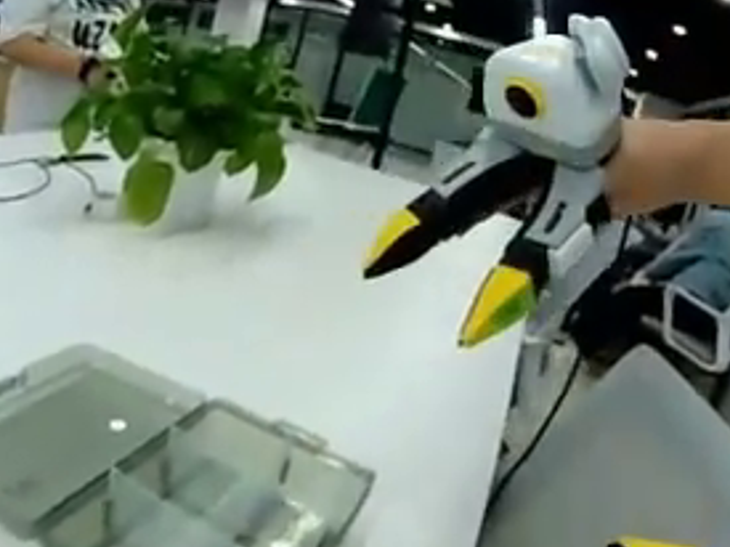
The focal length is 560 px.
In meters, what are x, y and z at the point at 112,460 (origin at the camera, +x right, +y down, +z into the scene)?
(-0.141, 0.106, 0.281)

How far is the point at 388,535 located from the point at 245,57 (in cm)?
62.0

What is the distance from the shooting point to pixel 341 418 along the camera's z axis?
0.453m

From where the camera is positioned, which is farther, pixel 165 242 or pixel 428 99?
pixel 428 99

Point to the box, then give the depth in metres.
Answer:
(144,503), 0.241 metres

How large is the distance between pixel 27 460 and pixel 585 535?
0.334m

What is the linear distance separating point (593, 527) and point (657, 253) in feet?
8.312

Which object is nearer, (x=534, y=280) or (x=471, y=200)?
(x=534, y=280)

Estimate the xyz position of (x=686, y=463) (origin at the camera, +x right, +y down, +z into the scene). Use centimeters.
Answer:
(19.5, 10.7, 28.0)

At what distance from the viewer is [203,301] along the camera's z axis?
578mm

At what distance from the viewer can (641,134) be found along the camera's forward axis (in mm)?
327

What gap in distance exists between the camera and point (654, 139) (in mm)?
325

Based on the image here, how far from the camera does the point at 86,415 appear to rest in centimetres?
31.3

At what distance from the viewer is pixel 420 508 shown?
37.1 centimetres

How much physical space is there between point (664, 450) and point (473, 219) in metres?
0.191

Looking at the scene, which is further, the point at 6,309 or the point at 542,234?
the point at 6,309

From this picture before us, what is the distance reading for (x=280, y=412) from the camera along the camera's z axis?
431mm

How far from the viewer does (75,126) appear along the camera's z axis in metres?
0.640
